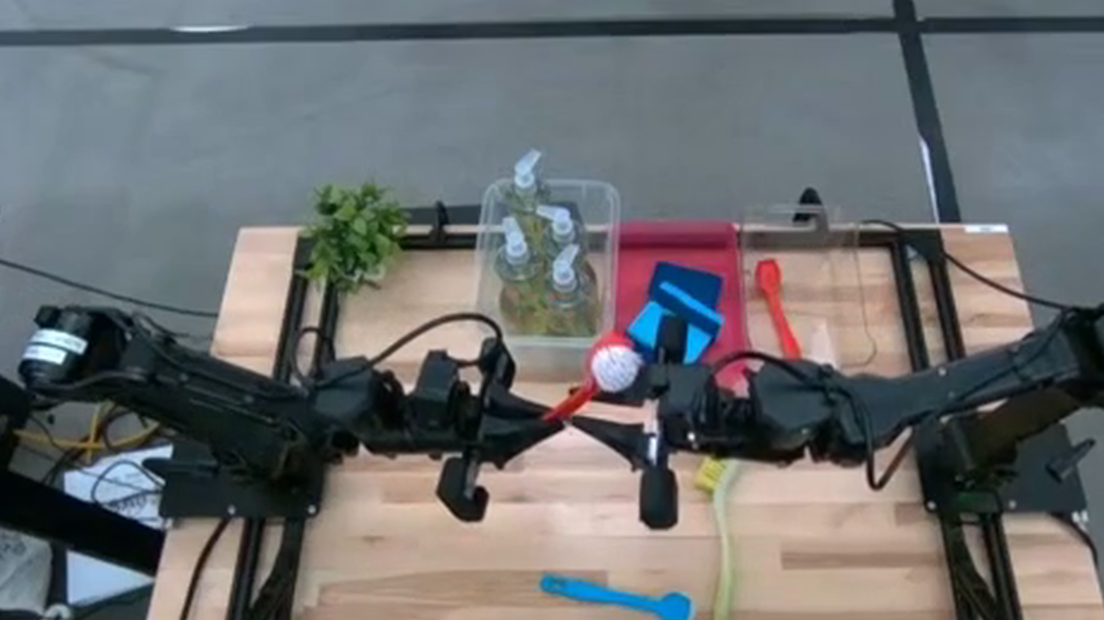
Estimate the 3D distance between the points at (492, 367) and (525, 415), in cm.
7.4
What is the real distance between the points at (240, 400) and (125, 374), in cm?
9.7
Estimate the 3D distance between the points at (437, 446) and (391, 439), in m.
0.048
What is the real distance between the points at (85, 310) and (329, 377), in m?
0.242
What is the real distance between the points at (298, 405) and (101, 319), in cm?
19.3
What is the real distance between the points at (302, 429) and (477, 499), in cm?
19.0
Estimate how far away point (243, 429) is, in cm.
88.3
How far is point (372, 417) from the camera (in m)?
0.707
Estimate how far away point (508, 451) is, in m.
0.738
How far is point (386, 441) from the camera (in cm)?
75.1
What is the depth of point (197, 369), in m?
0.710
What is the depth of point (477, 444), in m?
0.709
